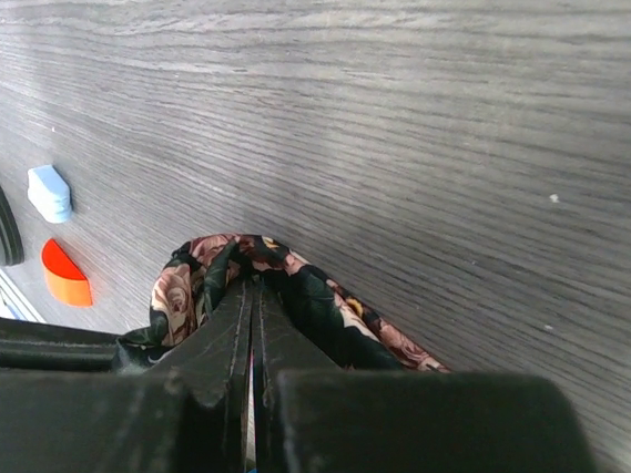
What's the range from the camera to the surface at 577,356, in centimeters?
9.5 centimeters
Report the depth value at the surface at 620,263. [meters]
0.084 meters
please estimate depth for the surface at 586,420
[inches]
3.9 inches
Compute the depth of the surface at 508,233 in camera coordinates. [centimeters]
9.5 centimeters
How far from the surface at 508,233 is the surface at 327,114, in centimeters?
4.7 centimeters
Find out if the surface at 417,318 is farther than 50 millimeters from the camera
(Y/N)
Y
